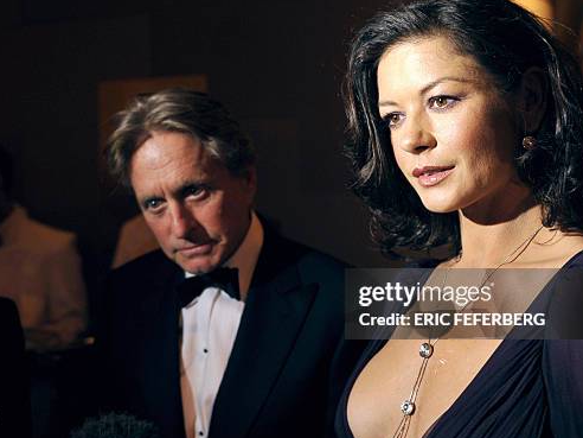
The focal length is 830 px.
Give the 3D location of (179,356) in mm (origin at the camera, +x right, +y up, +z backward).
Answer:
(-228, -279, -1680)

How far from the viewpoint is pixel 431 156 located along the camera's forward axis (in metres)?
1.31

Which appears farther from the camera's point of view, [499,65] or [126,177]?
[126,177]

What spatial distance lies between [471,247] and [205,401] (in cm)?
62

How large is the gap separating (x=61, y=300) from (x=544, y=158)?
1.08 m

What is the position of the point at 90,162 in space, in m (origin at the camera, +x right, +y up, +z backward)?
(-0.44, 0.12, -1.81)

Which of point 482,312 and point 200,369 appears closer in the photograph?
point 482,312

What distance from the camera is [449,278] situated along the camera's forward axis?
1.48 metres

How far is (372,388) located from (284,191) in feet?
1.58

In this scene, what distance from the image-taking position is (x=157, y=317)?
172 cm

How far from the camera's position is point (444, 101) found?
4.23 feet

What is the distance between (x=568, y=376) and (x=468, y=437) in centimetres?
18

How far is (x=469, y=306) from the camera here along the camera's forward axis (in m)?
1.42

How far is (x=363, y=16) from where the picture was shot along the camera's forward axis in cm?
171

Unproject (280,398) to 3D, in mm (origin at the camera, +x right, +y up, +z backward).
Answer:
(-22, -350, -1621)

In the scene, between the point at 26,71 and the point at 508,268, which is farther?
the point at 26,71

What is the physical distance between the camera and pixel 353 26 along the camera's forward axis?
1.70 m

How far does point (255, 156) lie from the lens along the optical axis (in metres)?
1.72

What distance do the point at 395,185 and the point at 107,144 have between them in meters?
0.66

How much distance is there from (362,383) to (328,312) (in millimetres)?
205

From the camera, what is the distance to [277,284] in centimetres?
169
